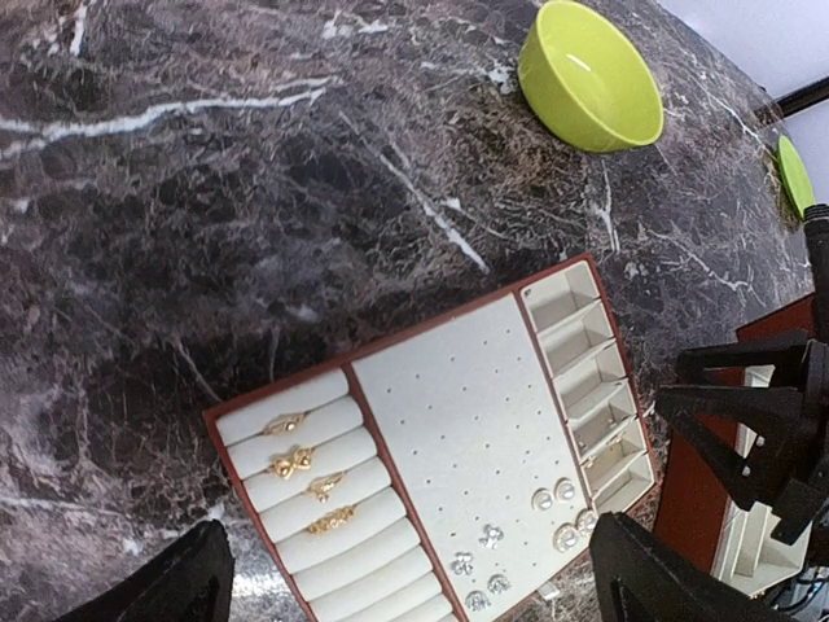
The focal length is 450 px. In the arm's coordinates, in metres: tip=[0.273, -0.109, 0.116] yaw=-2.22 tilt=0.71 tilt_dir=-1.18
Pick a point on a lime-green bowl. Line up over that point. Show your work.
Lime-green bowl: pixel (588, 84)
Spot straight below the gripper: (330, 484)
Error right in the image ≈ 0.184 m
Error up in the image ≈ 0.250 m
Image right, in the arm's axes = (cos(yaw), sin(yaw)) = (cos(-2.22), sin(-2.22)) = (-0.605, -0.797)
Image up, in the arm's axes = (-sin(yaw), cos(yaw)) = (0.797, -0.605)
Move = error right · image right + error up · image up = 0.184 · (-0.605, -0.797) + 0.250 · (0.797, -0.605) = (0.088, -0.298) m
New position = tip + move = (0.273, -0.109) + (0.088, -0.298) = (0.361, -0.407) m
Distance to move = √(0.088² + (-0.298)²) = 0.311 m
Already lined up (within 0.02 m)? 0.311 ≥ 0.02, so no
